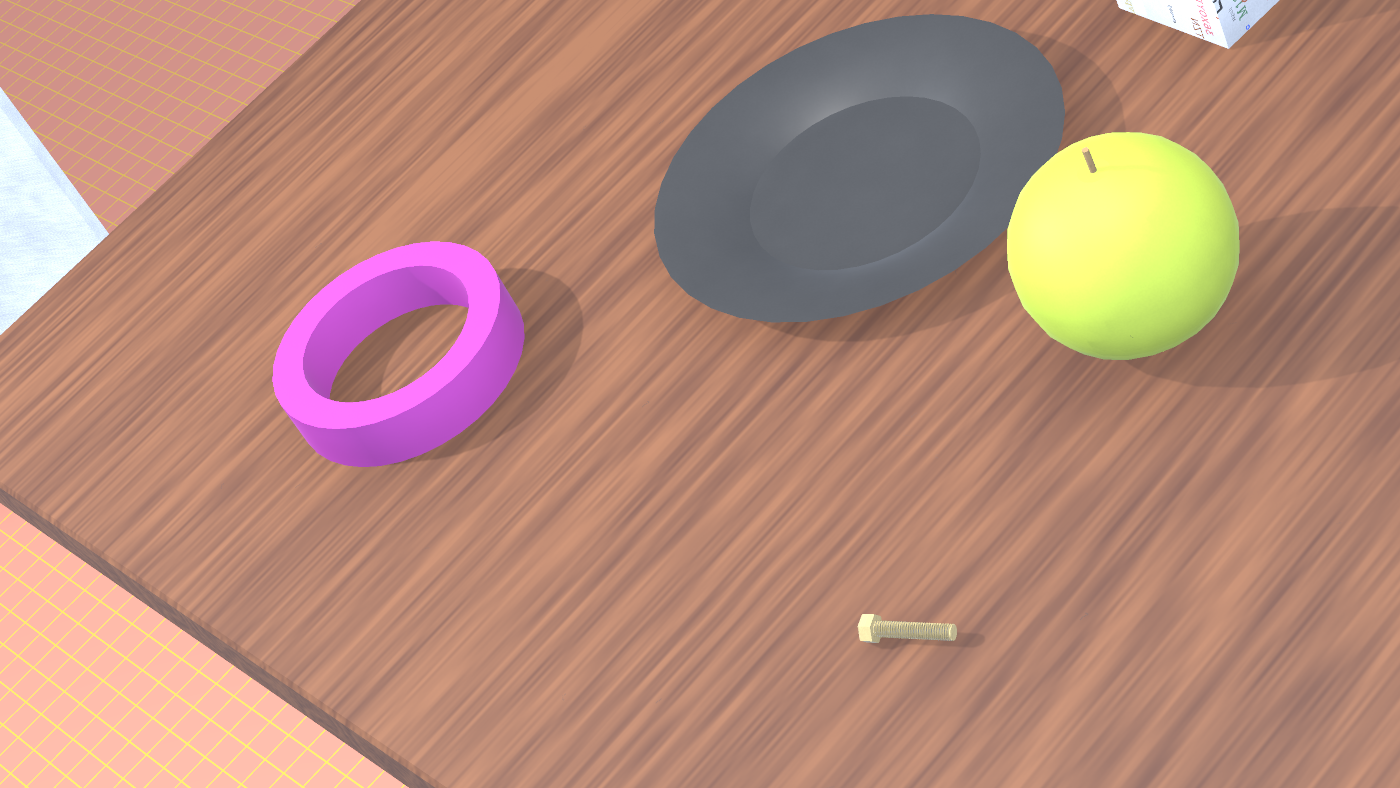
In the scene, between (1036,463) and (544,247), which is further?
(544,247)

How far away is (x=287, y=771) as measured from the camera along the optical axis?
88.24 inches

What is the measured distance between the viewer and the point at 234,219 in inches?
49.76

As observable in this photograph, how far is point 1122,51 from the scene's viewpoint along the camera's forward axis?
1.103m

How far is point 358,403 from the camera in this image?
1.099 metres

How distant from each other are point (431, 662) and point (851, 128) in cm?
28.9

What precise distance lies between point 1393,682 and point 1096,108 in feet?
1.040

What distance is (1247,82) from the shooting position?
106.2 cm

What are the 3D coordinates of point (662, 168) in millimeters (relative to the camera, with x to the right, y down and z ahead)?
(-16, -97, 1167)

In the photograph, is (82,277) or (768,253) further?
(82,277)

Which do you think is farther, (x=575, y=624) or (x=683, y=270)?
(x=683, y=270)

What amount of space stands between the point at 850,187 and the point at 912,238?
4.7 cm

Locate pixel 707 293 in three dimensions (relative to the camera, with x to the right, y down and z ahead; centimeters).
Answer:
(0.3, -4.0, 107.7)

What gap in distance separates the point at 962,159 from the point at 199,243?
379 millimetres

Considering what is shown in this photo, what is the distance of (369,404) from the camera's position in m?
1.096

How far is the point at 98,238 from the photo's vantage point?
7.584ft

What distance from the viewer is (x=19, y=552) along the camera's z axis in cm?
257.2
